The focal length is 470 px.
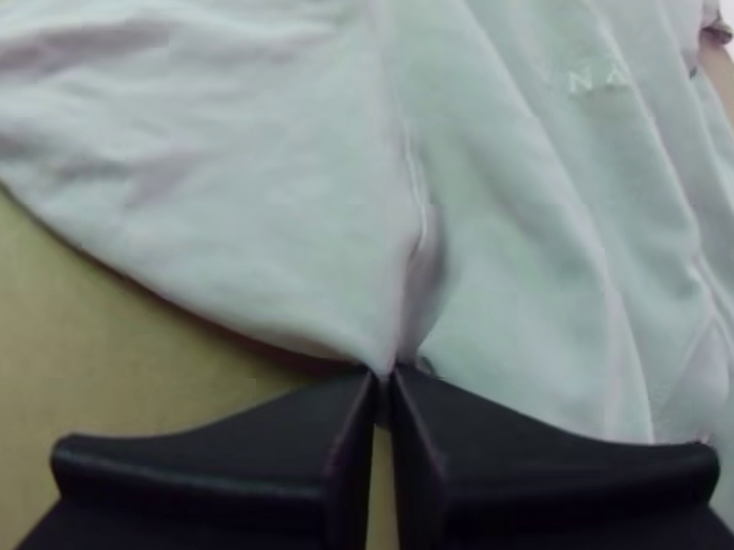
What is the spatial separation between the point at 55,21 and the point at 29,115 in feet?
0.12

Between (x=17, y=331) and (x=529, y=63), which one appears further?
(x=529, y=63)

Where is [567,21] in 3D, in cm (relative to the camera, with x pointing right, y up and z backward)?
(7.8, 9.9, -15.2)

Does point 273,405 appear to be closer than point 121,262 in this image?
Yes

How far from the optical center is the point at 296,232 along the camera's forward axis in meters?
0.12

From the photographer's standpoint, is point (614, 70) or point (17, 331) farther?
point (614, 70)

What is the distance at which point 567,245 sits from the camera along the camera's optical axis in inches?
4.79

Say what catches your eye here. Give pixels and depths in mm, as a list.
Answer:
- shirt [209, 188]: 119 mm

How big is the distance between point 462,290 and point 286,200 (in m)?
0.05

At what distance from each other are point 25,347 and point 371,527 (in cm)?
10.8

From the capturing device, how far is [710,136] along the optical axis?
17.9cm

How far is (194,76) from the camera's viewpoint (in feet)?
0.41

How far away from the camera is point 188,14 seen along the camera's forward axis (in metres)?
0.13

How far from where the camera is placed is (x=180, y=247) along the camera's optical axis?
0.11m

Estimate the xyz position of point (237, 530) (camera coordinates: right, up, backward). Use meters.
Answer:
(-0.013, -0.025, -0.039)

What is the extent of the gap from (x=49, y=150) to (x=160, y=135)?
0.110 ft

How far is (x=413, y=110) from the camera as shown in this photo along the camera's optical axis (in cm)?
13.7

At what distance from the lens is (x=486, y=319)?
0.389ft
